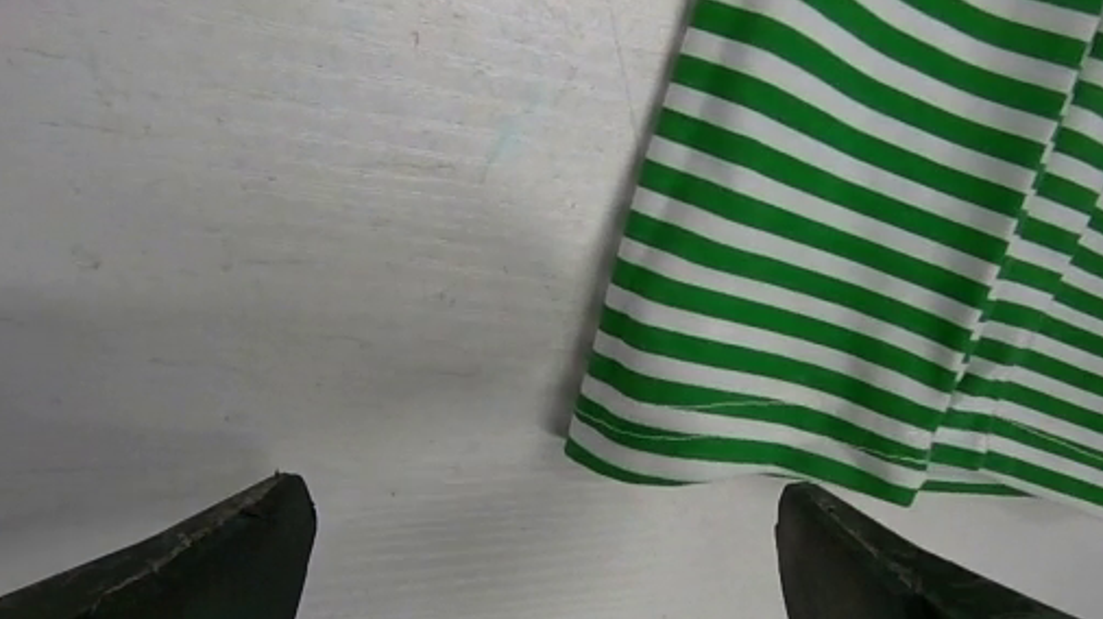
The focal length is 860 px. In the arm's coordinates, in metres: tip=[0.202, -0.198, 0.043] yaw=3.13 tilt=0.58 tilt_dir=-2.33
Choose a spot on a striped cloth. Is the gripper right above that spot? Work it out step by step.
Striped cloth: at (951, 243)
Where the gripper would land: (478, 417)
Error right in the image ≈ 0.098 m
Error up in the image ≈ 0.031 m
Image right, in the arm's axes = (cos(yaw), sin(yaw)) = (cos(3.13), sin(3.13)) = (-1.000, 0.012)
Image up, in the arm's axes = (-sin(yaw), cos(yaw)) = (-0.012, -1.000)
Move = error right · image right + error up · image up = 0.098 · (-1.000, 0.012) + 0.031 · (-0.012, -1.000) = (-0.098, -0.030) m
Target = tip + move = (0.202, -0.198) + (-0.098, -0.030) = (0.104, -0.228) m
Distance to move = √((-0.098)² + (-0.030)²) = 0.102 m
Lined up (within 0.02 m)? 0.102 ≥ 0.02, so no
